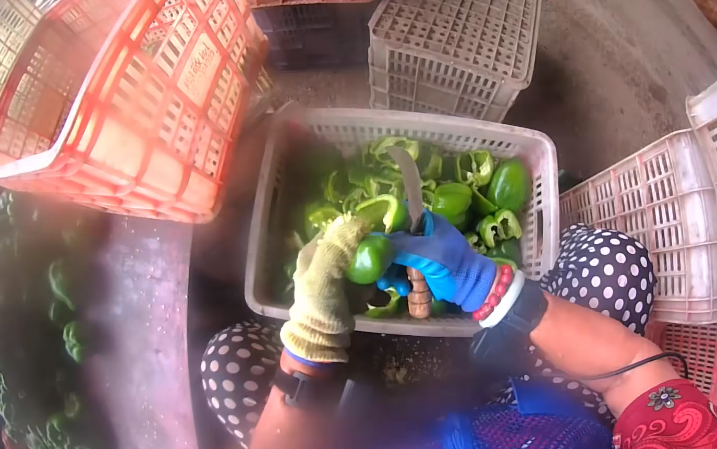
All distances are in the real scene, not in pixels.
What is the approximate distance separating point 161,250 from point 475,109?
68.3 centimetres

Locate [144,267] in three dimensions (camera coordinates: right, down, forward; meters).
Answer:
(-0.360, 0.067, 0.445)

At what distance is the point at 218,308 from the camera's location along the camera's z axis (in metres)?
0.63

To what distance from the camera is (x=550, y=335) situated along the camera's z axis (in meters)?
0.26

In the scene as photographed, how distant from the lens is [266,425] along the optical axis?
266 mm

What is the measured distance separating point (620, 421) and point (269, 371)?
1.162 feet

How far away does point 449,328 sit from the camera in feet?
1.49

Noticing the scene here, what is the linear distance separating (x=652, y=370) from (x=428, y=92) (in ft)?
2.17

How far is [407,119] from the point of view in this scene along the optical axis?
1.723 ft

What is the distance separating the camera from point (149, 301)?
0.43 m

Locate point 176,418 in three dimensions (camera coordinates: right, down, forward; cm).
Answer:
(-31.4, 31.1, 39.4)

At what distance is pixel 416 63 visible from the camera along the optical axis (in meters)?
0.58

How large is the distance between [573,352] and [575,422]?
0.08 meters

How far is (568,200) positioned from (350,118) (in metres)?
0.53

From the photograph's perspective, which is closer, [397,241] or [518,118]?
[397,241]

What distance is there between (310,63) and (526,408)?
96.6 centimetres

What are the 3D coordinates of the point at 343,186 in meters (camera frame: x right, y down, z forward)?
(-0.027, -0.067, 0.568)

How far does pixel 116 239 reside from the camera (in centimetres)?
47.0

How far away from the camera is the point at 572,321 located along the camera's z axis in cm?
25.4
